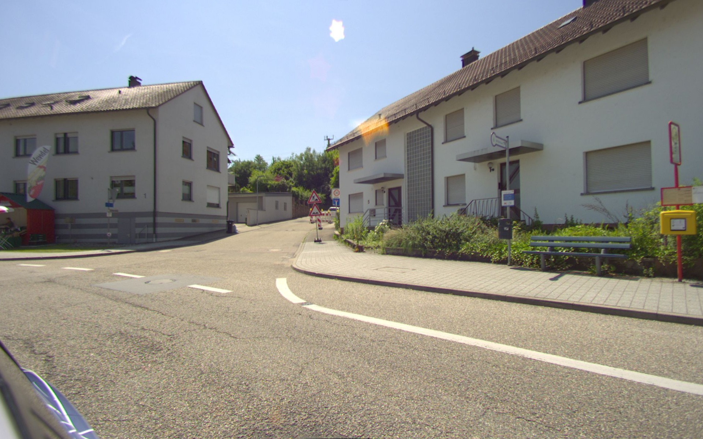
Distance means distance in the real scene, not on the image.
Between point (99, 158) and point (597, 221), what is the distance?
83.0 feet

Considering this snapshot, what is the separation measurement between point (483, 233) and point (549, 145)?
3588 mm

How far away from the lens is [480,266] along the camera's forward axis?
9.70 m

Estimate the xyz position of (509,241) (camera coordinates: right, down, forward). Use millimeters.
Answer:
(4450, 631, 9972)

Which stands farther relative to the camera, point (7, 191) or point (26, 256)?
point (7, 191)

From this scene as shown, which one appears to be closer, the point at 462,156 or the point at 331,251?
the point at 462,156

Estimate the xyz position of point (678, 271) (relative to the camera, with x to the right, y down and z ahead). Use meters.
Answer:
(6.46, 1.00, 7.10)

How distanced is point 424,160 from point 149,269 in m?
12.6

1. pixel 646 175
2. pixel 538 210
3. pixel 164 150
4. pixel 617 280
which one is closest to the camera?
pixel 617 280

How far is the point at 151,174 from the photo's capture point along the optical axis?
21.5 meters

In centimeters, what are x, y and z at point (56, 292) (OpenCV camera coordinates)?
(-641, 161, 808)

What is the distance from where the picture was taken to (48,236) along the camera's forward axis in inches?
852

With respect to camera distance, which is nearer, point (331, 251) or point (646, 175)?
point (646, 175)

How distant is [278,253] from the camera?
1700 centimetres

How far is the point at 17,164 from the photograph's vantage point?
2308cm

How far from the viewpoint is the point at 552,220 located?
12.0 metres

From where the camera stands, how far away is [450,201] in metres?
16.3

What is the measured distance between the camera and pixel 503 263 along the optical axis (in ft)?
32.3

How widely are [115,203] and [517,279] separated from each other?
22.6 metres

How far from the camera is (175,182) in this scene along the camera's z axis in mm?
23008

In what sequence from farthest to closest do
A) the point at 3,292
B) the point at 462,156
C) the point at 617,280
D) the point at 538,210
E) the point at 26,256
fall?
the point at 26,256, the point at 462,156, the point at 538,210, the point at 3,292, the point at 617,280

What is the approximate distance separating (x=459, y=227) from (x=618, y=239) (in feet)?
14.1

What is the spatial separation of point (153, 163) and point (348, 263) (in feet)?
52.2
